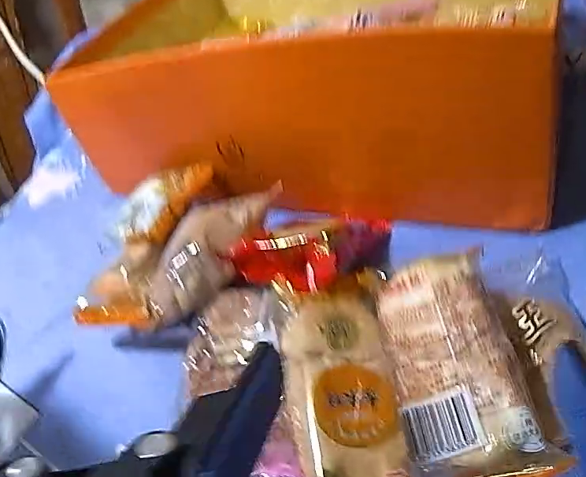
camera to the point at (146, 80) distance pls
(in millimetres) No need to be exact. 257 mm.
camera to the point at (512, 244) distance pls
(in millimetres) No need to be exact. 227 mm.
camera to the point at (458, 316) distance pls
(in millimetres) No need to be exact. 158 mm.
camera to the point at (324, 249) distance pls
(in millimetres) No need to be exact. 209 mm.
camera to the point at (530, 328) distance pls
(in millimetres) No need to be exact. 163 mm.
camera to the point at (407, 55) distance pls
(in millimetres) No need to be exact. 179 mm.
